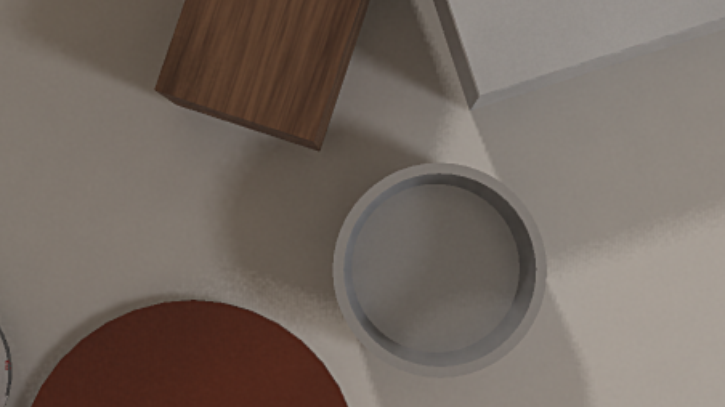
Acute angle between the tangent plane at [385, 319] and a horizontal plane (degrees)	1
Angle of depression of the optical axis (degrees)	88
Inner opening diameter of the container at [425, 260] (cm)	5
